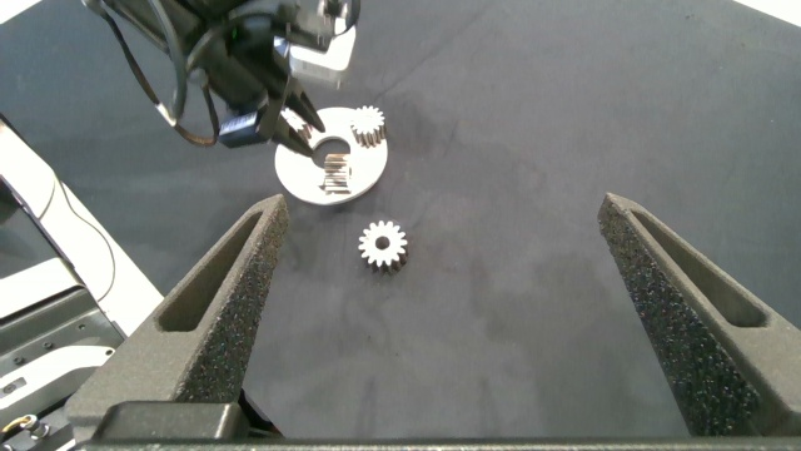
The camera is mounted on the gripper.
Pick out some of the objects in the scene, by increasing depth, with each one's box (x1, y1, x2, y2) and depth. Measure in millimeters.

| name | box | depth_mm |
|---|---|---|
| metal gear | [358, 220, 408, 273] | 445 |
| metal gear | [282, 109, 313, 143] | 470 |
| metal gear | [350, 106, 385, 147] | 472 |
| metal gear | [322, 154, 352, 194] | 483 |
| white round plate | [275, 108, 388, 205] | 486 |

